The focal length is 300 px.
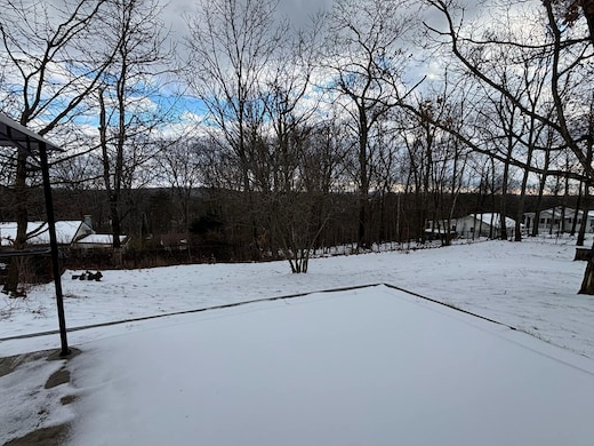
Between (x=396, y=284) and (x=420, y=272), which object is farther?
(x=420, y=272)

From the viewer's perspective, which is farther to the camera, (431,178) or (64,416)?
(431,178)

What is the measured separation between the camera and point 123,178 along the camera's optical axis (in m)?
9.62

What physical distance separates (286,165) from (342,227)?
1869cm

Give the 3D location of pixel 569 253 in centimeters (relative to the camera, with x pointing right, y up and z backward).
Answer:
(1025, -116, -1131)

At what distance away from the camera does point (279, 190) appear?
8124mm

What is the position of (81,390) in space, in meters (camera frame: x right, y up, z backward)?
(-1.26, -0.99, -1.70)

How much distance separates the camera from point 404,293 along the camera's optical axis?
12.7ft

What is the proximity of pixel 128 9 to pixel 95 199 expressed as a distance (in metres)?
5.12

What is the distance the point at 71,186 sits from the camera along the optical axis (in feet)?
23.0

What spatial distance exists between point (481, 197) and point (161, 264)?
115 feet

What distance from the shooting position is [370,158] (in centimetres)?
2001

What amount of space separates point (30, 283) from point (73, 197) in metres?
2.58

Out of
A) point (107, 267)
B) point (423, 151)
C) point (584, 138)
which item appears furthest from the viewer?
point (423, 151)

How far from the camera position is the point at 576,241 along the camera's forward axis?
16718 mm

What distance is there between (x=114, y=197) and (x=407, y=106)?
11.2 meters

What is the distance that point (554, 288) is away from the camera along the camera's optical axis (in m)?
5.18

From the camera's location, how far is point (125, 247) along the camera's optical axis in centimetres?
1813

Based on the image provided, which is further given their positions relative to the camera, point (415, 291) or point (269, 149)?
point (269, 149)

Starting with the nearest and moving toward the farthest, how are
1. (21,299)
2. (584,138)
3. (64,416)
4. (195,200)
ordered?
(64,416), (584,138), (21,299), (195,200)

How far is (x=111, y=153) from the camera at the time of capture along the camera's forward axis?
8537 millimetres

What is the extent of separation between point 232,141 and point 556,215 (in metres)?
57.1

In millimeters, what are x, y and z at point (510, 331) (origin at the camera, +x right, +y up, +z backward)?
(1860, -946, -2581)
